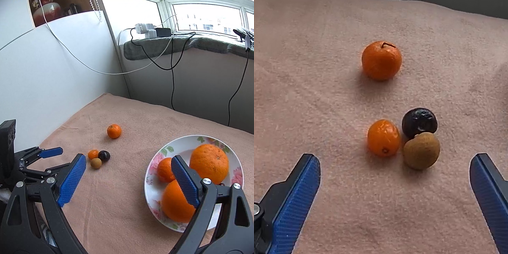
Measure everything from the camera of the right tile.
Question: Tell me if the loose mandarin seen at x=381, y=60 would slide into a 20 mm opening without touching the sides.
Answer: nope

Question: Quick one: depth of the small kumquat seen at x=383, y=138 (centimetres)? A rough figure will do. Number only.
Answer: 18

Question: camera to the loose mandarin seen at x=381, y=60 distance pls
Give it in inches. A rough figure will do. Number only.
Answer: 9

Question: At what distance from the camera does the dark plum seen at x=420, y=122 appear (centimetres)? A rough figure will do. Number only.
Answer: 19

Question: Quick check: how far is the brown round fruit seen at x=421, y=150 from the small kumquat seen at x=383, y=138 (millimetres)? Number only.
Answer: 28

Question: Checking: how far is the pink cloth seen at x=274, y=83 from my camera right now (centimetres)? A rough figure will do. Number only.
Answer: 22

